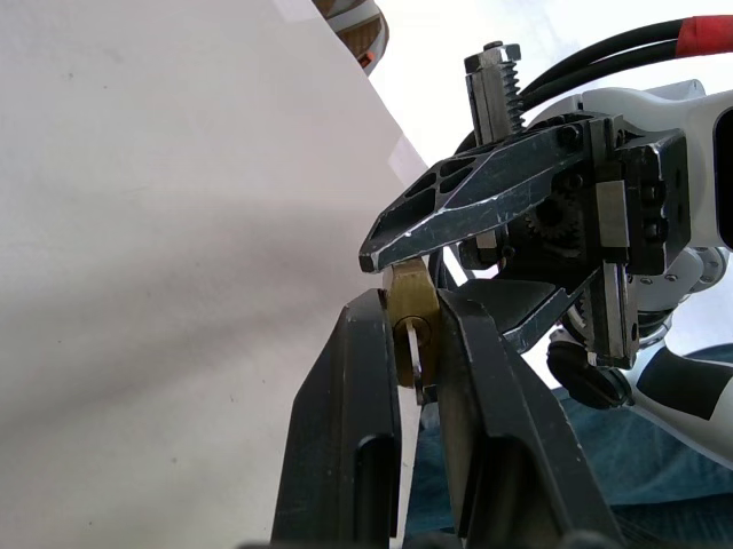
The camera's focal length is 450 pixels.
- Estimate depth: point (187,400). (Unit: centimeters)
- Approximately 19.4 cm.
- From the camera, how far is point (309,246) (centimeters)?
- About 31.9 cm from the camera.
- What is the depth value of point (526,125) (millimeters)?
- The depth is 152 mm.
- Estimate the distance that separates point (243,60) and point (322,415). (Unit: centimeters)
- Roughly 36.5 cm.
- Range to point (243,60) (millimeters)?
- Looks like 360 mm.
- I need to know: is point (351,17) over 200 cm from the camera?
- Nope.
